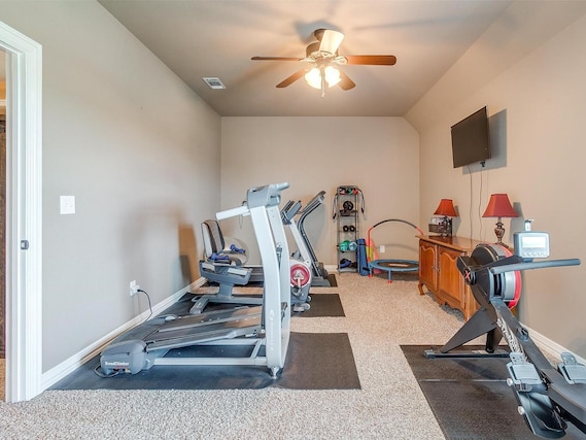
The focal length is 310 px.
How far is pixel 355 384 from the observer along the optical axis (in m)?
2.03

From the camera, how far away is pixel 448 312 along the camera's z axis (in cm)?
341

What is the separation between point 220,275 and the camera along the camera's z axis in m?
3.68

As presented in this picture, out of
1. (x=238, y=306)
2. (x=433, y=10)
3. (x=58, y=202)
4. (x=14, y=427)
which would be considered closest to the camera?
(x=14, y=427)

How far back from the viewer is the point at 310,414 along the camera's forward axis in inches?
68.7

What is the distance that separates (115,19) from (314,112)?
332 centimetres

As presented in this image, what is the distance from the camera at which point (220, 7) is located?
2518mm

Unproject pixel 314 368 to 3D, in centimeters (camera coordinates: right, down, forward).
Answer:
(16, 109, 225)

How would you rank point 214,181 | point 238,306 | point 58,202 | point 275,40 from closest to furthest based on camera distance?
point 58,202, point 275,40, point 238,306, point 214,181

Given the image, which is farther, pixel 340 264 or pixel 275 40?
pixel 340 264

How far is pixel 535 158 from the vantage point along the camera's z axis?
104 inches

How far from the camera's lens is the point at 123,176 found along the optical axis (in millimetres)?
2831

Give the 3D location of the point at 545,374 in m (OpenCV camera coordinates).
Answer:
(1.23, 0.75, 1.46)

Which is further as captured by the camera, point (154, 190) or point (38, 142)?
point (154, 190)

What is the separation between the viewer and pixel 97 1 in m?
2.48

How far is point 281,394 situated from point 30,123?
7.45 ft

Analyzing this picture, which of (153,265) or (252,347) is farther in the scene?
(153,265)

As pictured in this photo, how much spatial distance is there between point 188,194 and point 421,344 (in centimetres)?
341

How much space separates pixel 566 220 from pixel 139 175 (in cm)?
375

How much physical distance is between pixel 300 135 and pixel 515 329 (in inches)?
184

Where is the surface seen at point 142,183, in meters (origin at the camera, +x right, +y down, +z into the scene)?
(-1.53, -0.37, 3.15)

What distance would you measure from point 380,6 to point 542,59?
1.45 m

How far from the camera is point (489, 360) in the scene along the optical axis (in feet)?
7.66
